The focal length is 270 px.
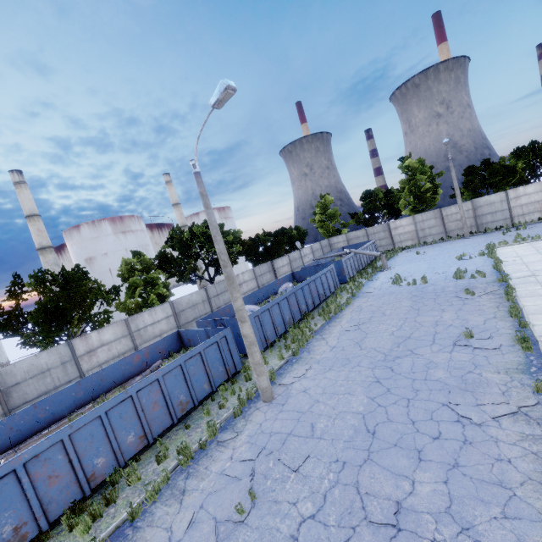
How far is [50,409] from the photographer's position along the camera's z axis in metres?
10.6

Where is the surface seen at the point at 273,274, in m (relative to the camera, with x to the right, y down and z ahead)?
(0.22, 0.39, 27.91)

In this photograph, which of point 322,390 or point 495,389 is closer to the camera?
point 495,389

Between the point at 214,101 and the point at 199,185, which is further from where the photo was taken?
the point at 199,185

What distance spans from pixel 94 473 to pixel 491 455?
10244 mm

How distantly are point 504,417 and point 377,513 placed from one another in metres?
3.91

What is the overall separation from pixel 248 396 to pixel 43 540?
251 inches

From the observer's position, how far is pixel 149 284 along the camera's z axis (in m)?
21.7

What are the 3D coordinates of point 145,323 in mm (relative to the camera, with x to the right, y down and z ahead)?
(-7802, 3284, 16812)

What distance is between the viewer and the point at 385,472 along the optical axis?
6004 mm

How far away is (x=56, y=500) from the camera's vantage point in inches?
283

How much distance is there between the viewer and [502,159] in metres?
33.4

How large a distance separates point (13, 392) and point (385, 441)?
15.0 m

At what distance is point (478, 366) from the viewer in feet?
27.9

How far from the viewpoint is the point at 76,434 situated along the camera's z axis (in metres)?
7.75

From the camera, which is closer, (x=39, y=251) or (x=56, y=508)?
(x=56, y=508)

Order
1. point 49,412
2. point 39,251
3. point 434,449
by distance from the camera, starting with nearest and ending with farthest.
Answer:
point 434,449, point 49,412, point 39,251

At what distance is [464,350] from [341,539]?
24.6 feet

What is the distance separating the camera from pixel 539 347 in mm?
8523

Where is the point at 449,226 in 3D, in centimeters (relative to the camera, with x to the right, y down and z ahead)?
(2048, -511, 3114)

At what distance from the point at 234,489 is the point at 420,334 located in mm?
9220

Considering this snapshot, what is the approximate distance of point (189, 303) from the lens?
19375 mm

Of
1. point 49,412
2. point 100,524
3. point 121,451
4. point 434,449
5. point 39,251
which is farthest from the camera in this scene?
point 39,251
